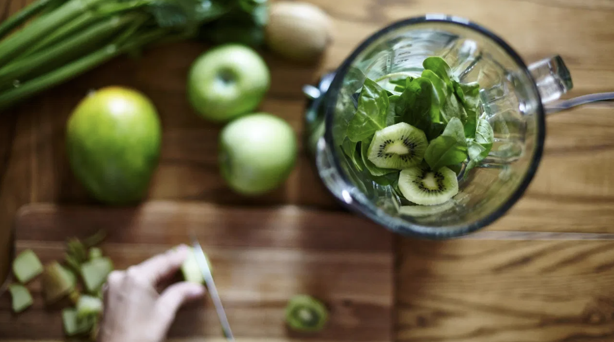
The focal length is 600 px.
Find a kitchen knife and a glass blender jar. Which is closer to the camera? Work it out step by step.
Kitchen knife: at (211, 287), depth ~ 55.2 cm
Glass blender jar: at (497, 105), depth ~ 42.5 cm
Depths: 42.5 < 55.2
Closer to the camera: glass blender jar
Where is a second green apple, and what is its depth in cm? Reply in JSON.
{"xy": [227, 82], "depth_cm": 53.9}
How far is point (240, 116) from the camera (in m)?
0.556
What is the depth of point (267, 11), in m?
0.556
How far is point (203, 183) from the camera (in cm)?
57.0
